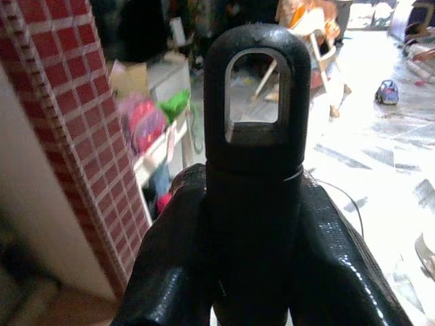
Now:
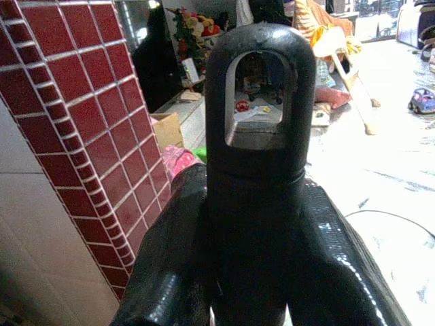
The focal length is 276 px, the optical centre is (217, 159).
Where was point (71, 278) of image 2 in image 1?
[31, 182]
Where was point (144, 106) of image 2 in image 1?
[98, 47]
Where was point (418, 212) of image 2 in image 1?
[350, 185]
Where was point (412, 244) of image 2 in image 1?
hidden
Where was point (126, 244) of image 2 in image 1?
[71, 151]
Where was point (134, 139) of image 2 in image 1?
[86, 71]
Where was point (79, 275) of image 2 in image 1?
[37, 179]
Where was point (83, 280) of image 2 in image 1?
[40, 184]
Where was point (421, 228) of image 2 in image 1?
[348, 197]
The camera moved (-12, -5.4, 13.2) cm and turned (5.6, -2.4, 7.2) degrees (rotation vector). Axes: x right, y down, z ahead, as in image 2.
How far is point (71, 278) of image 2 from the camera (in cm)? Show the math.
Same point in image 1: (31, 182)
Lens distortion: small
With the camera's turn undone = (31, 182) rotated by (-5.6, 2.4, -7.2) degrees = (50, 231)
Shift in y = 231 - 278 = -47 px
Pixels from centre = 231 - 159 = 72 px
Depth = (focal length · move down - pixels from centre · move ahead) / shift = (276 · (-5.4) - 72 · 13.2) / (-47) = (-1490.4 - 950.4) / (-47) = -2440.8 / (-47) = 51.9 cm
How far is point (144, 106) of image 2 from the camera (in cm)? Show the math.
Same point in image 1: (98, 47)
Lens distortion: small
With the camera's turn undone = (98, 47) rotated by (-5.6, 2.4, -7.2) degrees = (104, 93)
Shift in x = 104 - 144 = -40 px
Pixels from centre = 104 - 217 = -113 px
Depth = (focal length · move right - pixels from centre · move ahead) / shift = (276 · (-12) - (-113) · 13.2) / (-40) = (-3312 - (-1491.6)) / (-40) = -1820.4 / (-40) = 45.5 cm
